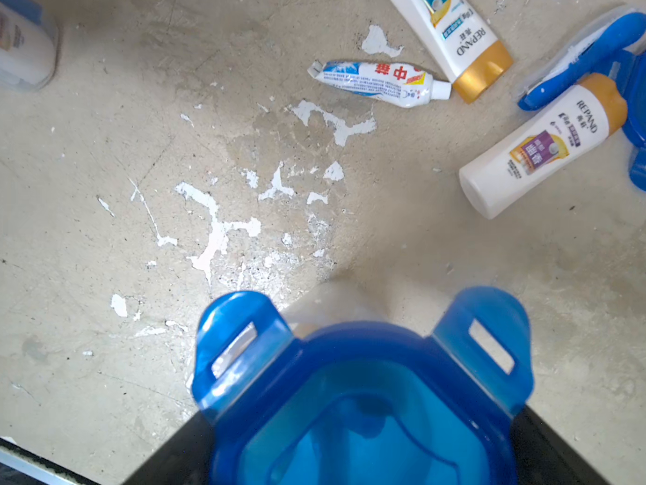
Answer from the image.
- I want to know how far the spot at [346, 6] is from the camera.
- approx. 0.241 m
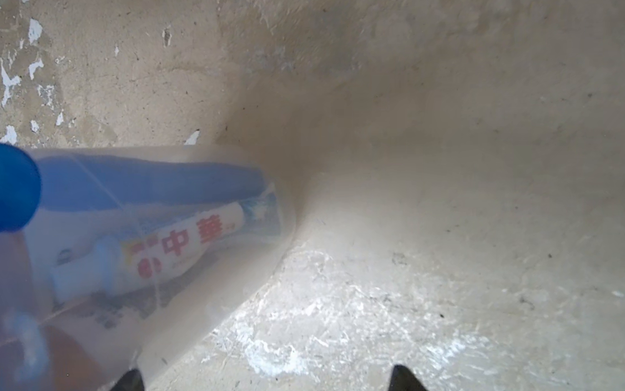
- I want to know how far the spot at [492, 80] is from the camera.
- approx. 0.158 m
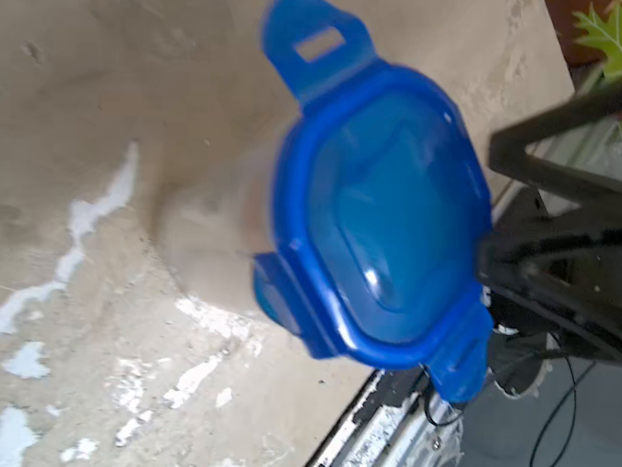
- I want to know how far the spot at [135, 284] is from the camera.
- approx. 0.237 m
